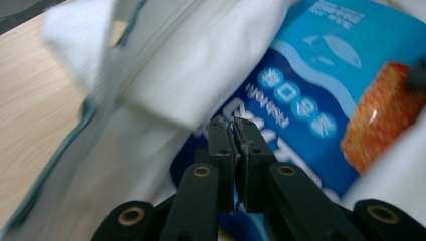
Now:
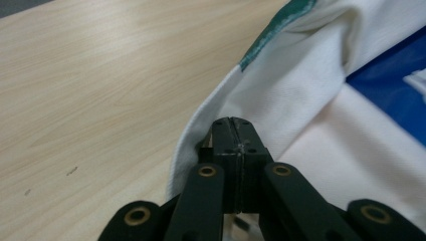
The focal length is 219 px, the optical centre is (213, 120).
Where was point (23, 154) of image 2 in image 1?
out of view
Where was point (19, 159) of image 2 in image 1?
out of view
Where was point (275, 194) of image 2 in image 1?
on the gripper
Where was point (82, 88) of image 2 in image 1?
out of view
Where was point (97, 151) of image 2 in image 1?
out of view
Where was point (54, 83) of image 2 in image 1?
out of view
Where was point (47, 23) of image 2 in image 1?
out of view
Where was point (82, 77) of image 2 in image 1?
out of view
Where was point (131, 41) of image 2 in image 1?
[8, 112]
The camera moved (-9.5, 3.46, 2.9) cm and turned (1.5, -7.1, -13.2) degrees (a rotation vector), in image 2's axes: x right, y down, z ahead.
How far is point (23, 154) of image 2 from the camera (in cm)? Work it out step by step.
In image 1: out of view, so can't triangulate
Depth by eye ≈ 17.7 cm
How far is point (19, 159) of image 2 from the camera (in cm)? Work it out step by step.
In image 1: out of view, so can't triangulate
Depth by eye ≈ 17.5 cm
